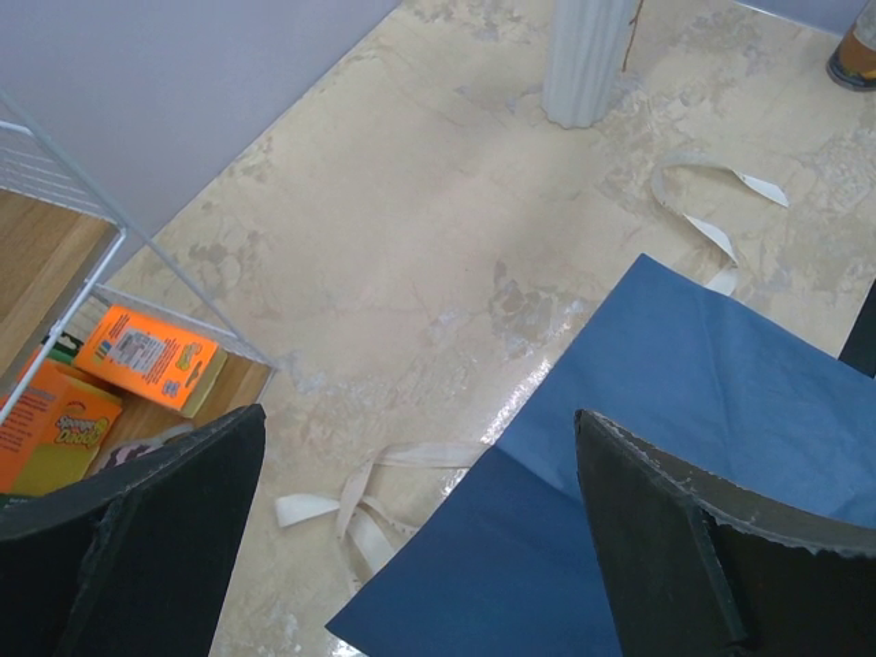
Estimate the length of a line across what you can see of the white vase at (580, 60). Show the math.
Real size ≈ 7.8 cm
Endpoints: (549, 55), (619, 67)
Size in pixels = √((619 − 549)² + (67 − 55)²) = 71 px
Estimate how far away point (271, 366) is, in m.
0.541
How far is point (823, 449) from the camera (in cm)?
47.8
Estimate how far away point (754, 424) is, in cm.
49.3
